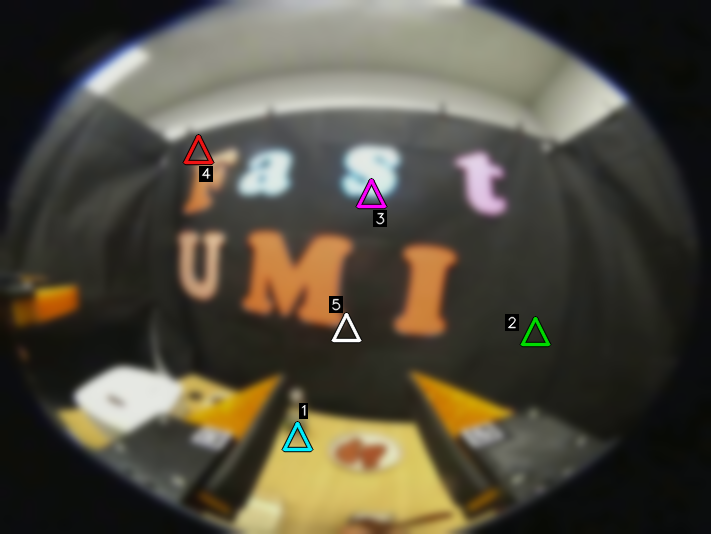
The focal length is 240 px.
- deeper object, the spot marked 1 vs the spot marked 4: The spot marked 4
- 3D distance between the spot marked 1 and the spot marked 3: 84 cm
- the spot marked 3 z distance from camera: 73 cm
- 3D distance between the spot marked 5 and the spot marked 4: 108 cm
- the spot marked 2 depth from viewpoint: 62 cm
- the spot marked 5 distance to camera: 72 cm
